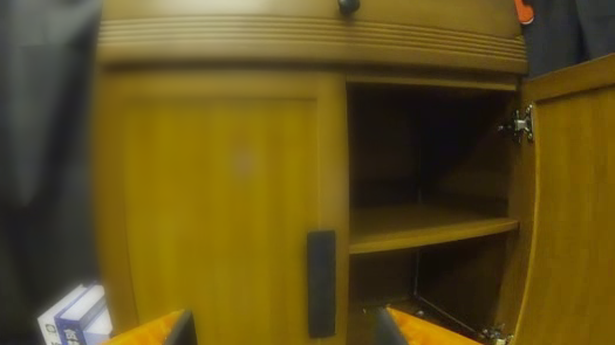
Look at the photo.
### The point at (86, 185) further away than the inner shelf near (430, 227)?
Yes.

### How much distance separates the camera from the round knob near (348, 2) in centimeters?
36.0 cm.

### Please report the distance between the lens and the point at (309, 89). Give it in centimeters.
37.9 cm.

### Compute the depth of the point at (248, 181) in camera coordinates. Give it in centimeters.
37.3 cm.

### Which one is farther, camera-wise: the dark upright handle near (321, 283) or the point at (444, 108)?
The point at (444, 108).

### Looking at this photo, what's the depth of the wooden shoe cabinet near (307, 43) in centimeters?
36.9 cm.

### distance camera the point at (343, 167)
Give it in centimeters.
39.3 cm.

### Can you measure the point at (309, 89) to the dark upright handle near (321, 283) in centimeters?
22.8 cm.

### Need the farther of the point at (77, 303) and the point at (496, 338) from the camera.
The point at (496, 338).

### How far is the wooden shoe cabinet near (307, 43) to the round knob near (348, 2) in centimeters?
6.9 cm.

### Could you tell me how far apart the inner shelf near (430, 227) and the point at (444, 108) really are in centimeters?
28.9 cm.

